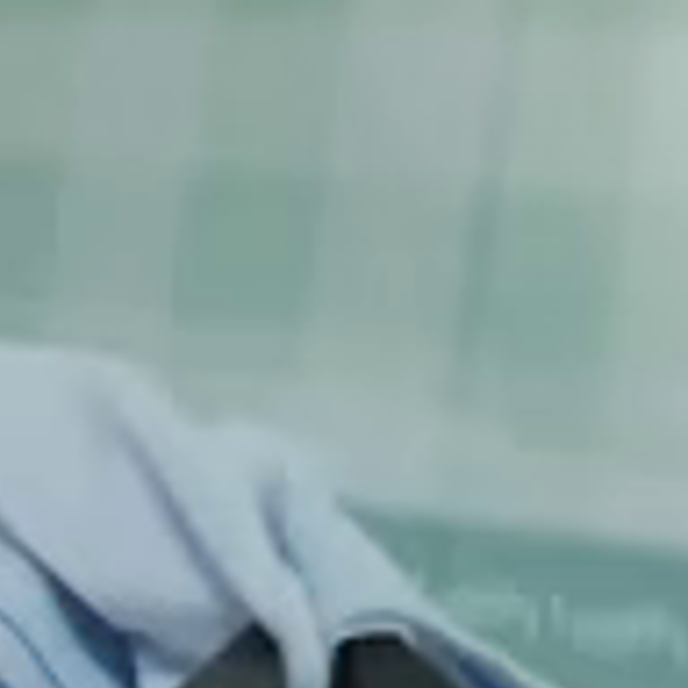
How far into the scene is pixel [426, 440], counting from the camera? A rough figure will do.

16 inches

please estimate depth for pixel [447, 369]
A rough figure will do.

16 inches

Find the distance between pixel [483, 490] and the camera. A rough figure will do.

16 inches

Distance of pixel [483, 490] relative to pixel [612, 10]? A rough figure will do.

5 inches

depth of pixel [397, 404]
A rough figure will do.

17 inches

